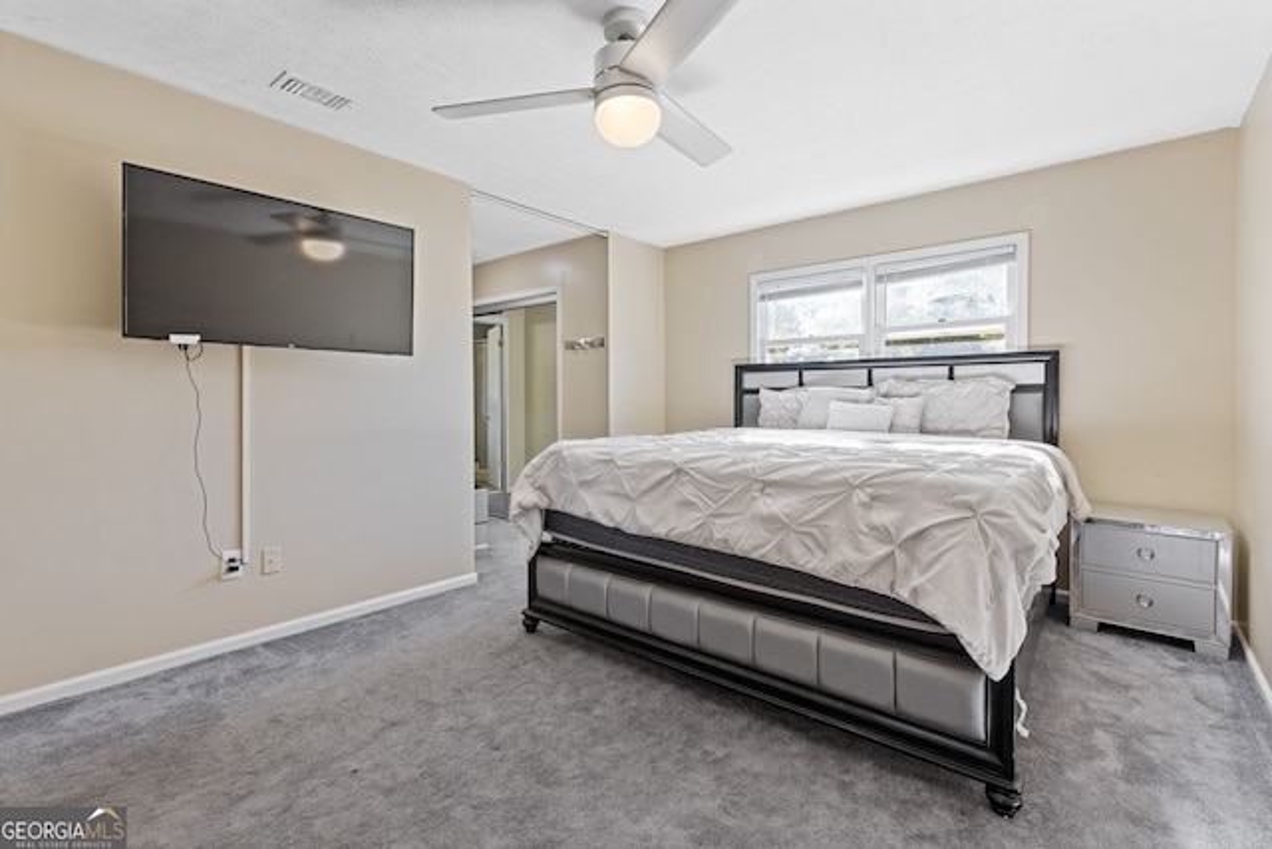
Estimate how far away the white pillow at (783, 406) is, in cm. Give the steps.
Edge pixels: (758, 401), (803, 401)
True size ≈ 34.0 cm
Size in pixels = 803 − 758 = 45 px
Focal length ≈ 570 px
Depth = focal length × true size / size in pixels = 570 × 34.0 / 45 = 430.7 cm
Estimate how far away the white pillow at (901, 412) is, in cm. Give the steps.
Edge pixels: (872, 402), (924, 402)
True size ≈ 33.0 cm
Size in pixels = 924 − 872 = 52 px
Depth = focal length × true size / size in pixels = 570 × 33.0 / 52 = 361.7 cm
